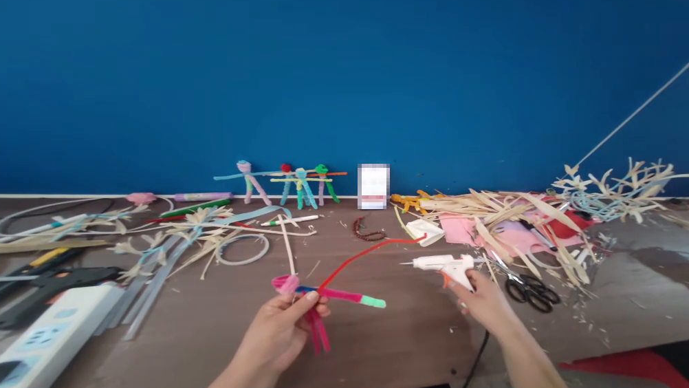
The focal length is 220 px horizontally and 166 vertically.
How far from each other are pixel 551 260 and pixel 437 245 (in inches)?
10.46

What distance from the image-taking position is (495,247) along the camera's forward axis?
0.447 metres

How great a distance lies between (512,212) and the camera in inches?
20.62

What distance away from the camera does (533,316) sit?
32.6 cm

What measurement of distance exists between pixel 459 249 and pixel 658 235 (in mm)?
633

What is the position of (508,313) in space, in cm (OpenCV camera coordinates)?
(21.4, 21.1, 24.5)

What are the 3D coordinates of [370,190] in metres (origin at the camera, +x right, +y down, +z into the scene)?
(0.064, -0.011, 0.528)

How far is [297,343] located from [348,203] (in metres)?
0.396

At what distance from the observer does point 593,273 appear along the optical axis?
38.0cm

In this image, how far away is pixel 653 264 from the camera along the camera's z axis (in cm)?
39.1

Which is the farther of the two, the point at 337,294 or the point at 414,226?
the point at 414,226

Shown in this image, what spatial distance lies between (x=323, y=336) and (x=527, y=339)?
25.3cm

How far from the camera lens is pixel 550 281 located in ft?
1.223

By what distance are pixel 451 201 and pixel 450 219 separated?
0.078 metres

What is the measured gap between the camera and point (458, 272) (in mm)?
328

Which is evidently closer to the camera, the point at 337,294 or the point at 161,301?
the point at 337,294

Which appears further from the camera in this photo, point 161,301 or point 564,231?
point 564,231

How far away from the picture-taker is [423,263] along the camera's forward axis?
1.169ft

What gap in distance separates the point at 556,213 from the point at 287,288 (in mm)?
638

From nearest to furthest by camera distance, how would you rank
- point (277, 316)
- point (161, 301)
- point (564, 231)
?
1. point (277, 316)
2. point (161, 301)
3. point (564, 231)

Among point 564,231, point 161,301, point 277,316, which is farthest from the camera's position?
point 564,231

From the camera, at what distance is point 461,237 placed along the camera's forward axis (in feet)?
1.553

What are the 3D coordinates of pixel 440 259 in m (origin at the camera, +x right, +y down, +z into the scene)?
(0.166, 0.152, 0.353)
